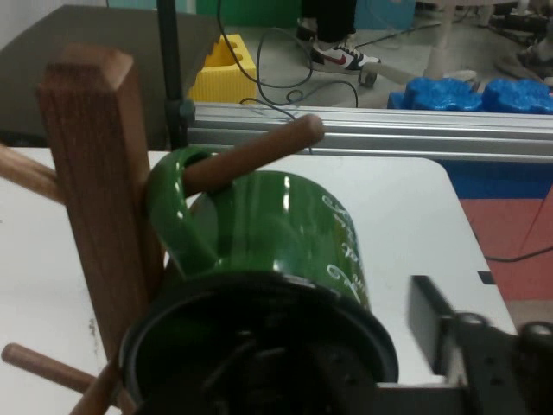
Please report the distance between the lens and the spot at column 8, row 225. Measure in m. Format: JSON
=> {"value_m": 0.556}
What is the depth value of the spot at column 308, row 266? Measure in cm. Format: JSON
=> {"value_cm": 16.4}
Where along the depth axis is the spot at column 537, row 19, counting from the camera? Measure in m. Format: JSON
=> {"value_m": 2.856}
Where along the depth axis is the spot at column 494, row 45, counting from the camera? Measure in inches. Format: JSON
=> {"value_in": 111.6}
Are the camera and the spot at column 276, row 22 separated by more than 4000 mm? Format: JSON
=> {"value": false}
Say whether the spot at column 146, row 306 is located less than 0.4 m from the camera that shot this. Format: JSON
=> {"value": true}
